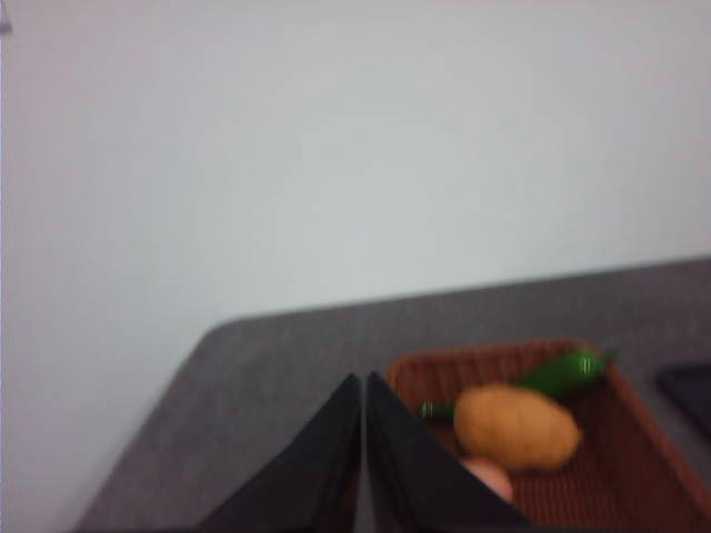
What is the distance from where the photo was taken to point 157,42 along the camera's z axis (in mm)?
702

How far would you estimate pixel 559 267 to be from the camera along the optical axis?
800 millimetres

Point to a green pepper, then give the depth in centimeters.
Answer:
(567, 370), 44.4 centimeters

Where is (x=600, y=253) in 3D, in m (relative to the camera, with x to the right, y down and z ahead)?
(0.371, -0.021, 0.796)

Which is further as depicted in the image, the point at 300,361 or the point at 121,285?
the point at 121,285

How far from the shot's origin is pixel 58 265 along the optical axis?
0.778 metres

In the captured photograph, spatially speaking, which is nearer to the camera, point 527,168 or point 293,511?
point 293,511

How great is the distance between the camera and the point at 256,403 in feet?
1.972

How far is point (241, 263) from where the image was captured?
31.10 inches

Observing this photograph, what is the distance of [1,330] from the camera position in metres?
0.801

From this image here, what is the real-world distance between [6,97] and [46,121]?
0.061 meters

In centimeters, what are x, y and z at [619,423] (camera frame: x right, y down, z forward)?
(19.5, 12.0, 38.8)

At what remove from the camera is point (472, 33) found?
2.321 ft

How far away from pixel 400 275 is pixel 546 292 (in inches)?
8.62

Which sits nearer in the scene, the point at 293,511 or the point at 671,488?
the point at 293,511

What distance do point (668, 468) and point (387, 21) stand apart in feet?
2.043

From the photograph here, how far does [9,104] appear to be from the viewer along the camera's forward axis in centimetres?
71.3

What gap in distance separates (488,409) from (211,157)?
0.545 metres
